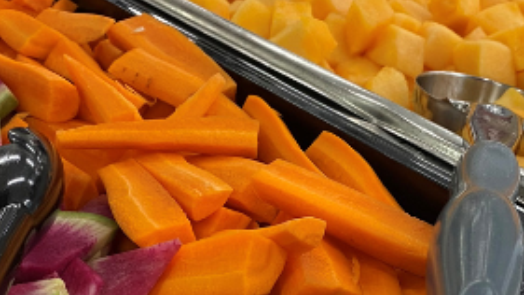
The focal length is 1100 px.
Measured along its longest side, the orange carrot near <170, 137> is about 87 millimetres.
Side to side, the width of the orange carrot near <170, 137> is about 13 millimetres.
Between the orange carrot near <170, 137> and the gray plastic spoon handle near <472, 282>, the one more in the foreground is the gray plastic spoon handle.
